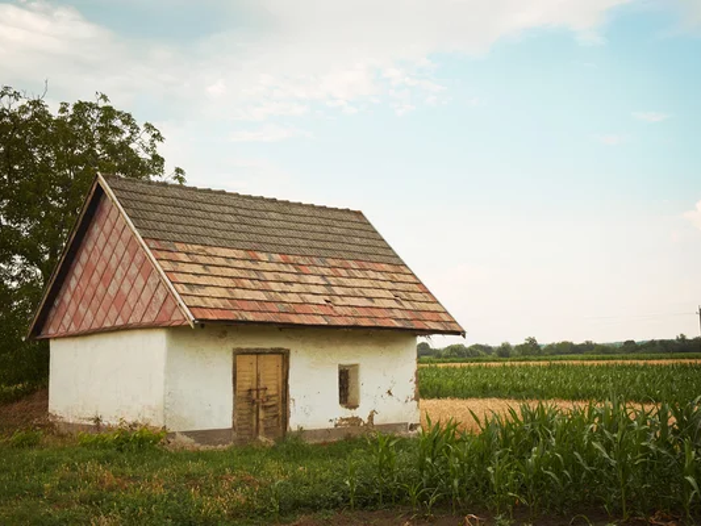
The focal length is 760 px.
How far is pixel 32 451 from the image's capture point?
46.5ft

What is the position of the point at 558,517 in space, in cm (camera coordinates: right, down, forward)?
(221, 271, 813)

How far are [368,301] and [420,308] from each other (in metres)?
1.75

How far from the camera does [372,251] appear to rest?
21.1m

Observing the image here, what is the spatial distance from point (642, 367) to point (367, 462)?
3498cm

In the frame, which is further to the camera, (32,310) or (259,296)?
(32,310)

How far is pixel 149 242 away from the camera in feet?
53.1

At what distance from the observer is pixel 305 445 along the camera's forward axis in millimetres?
15353

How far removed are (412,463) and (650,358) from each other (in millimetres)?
54122

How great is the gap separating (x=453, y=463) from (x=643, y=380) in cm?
2565

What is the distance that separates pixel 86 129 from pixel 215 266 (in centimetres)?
1374

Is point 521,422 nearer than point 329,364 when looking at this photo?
Yes

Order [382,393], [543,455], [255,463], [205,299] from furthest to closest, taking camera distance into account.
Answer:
[382,393]
[205,299]
[255,463]
[543,455]

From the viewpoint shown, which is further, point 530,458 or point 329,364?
point 329,364

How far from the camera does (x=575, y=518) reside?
316 inches

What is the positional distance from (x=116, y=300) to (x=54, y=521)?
875 centimetres

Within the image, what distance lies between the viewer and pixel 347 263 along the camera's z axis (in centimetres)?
1980

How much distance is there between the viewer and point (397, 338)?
743 inches

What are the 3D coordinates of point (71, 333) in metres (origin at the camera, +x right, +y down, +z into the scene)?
(-7.05, 1.78, 19.06)

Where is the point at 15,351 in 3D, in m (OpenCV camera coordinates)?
(-10.83, 2.87, 24.29)

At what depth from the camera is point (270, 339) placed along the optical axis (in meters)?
16.4

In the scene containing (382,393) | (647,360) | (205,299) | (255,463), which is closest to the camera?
(255,463)

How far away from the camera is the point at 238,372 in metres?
15.9
